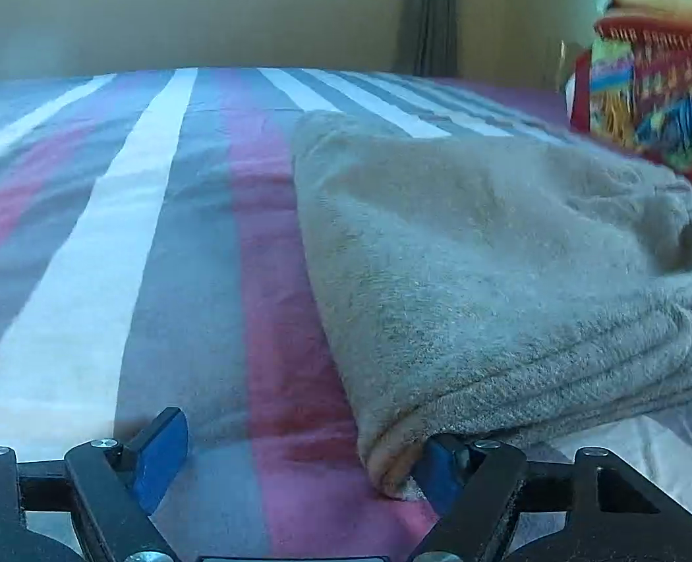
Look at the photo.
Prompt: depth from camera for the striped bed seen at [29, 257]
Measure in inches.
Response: approximately 8.4 in

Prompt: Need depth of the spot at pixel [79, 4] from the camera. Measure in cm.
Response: approximately 138.2 cm

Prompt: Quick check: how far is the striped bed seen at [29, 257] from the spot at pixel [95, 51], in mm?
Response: approximately 1672 mm

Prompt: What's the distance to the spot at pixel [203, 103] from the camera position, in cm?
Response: approximately 60.4 cm

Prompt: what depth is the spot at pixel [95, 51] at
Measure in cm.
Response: approximately 147.4 cm

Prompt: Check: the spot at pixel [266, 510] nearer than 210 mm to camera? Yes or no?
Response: yes

